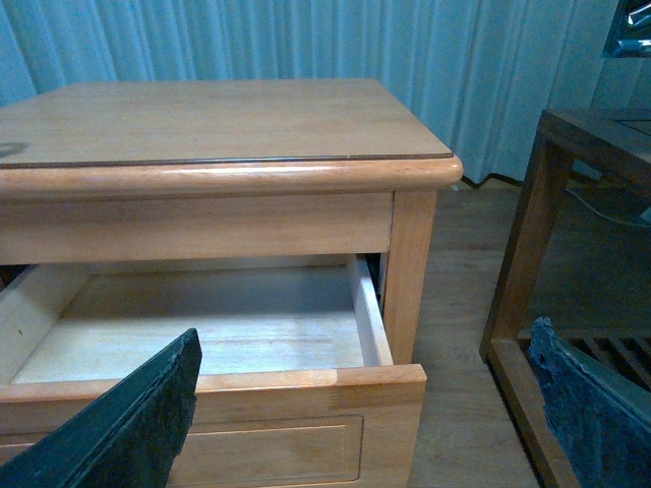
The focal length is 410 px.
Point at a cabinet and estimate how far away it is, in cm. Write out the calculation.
Pixel: (407, 264)
Opposite edges: (10, 284), (421, 284)
Size in the image = 421 − 10 = 411 px
Actual size ≈ 40.1 cm
Depth = focal length × actual size / size in the image = 410 × 40.1 / 411 = 40.0 cm
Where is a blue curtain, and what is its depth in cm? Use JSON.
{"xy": [306, 42], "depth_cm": 128.5}
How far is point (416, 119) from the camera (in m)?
0.427
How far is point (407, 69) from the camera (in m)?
1.384
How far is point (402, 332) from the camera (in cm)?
42.2
